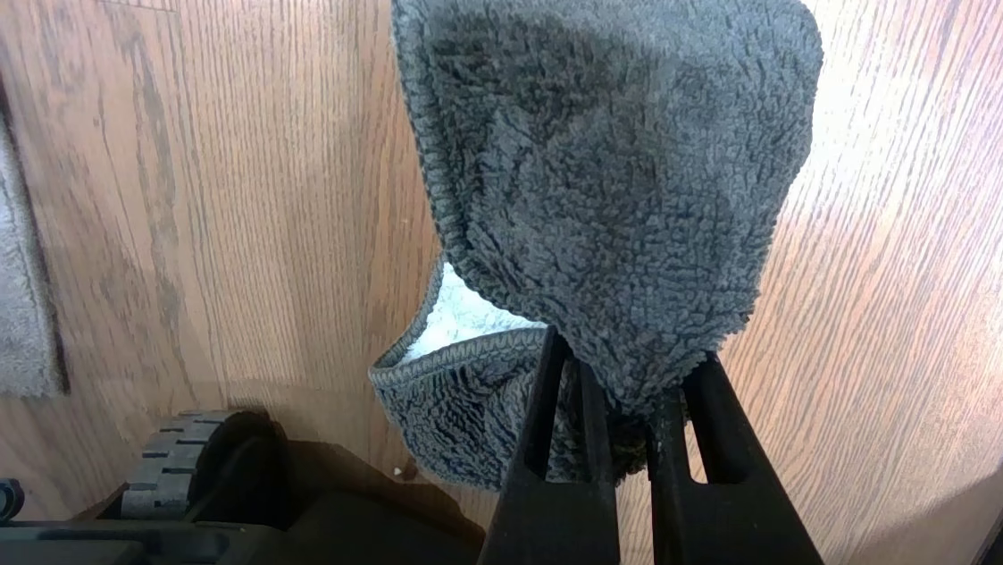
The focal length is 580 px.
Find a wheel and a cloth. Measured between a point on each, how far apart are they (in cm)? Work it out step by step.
Wheel: at (172, 479), depth ≈ 42.7 cm
Cloth: at (29, 342), depth ≈ 50.1 cm
Difference across the image ≈ 20.1 cm
Depth difference = 50.1 - 42.7 = 7.4 cm
Distance = √(difference across the image² + depth difference²) = √(20.1² + 7.4²) = 21.4 cm
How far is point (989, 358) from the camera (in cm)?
48.8
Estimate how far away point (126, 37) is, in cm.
41.2
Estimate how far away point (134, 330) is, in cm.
50.9
